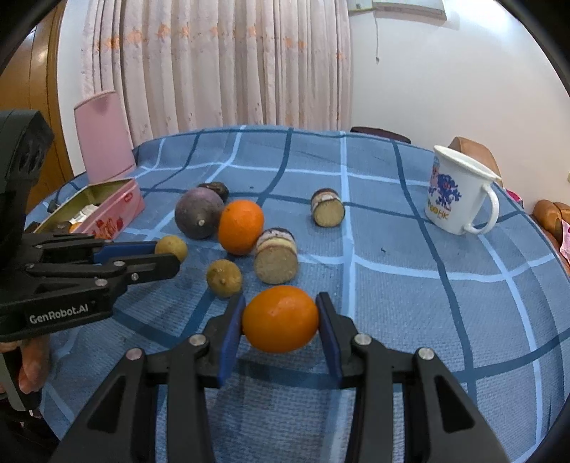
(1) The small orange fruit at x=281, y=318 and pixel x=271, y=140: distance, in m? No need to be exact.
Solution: 0.38
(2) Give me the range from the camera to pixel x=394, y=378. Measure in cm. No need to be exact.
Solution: 6
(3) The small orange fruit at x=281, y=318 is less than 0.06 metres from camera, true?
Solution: No
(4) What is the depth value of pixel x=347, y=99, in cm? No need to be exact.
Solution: 193
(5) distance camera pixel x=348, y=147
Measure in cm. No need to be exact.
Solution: 36
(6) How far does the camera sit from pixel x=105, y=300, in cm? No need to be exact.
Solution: 8
